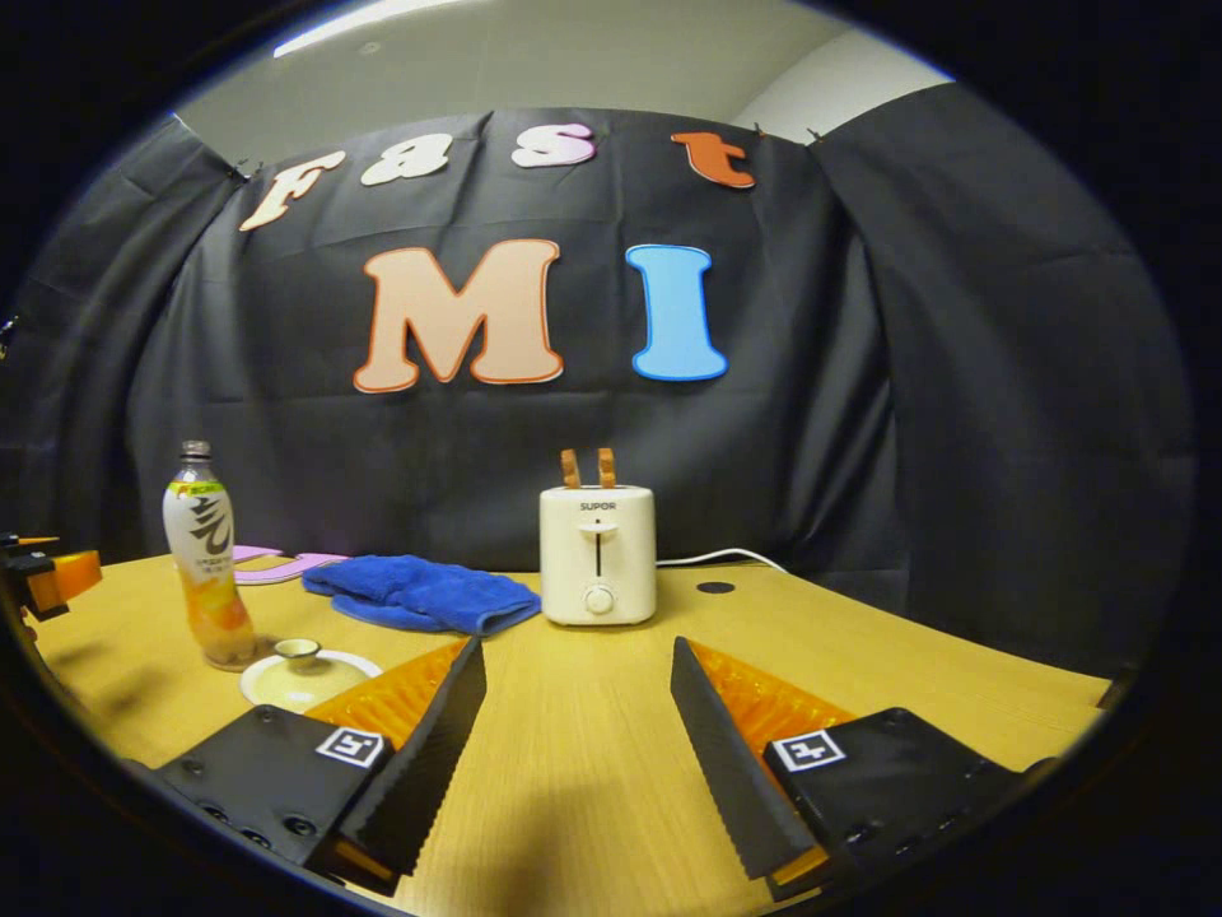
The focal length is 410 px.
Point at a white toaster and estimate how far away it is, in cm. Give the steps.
Location: (597, 520)
Endpoints: (540, 555), (654, 555)
Apparent size = 654 − 540 = 114 px
True size ≈ 12.4 cm
Distance = focal length × true size ÷ apparent size = 410 × 12.4 ÷ 114 = 44.6 cm
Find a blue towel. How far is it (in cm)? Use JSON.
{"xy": [405, 594], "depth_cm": 44.0}
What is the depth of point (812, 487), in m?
0.618
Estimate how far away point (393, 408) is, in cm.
65.3
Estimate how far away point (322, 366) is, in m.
0.634
